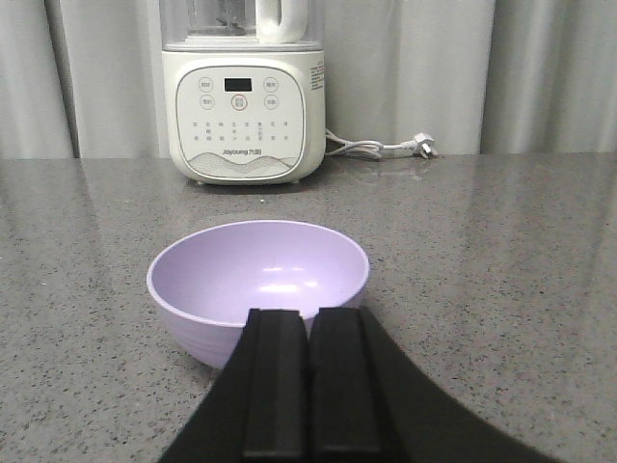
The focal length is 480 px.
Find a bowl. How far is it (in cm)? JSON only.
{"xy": [226, 270], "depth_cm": 33.7}
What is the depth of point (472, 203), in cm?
55.2
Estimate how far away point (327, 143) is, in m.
0.749
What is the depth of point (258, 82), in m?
0.532
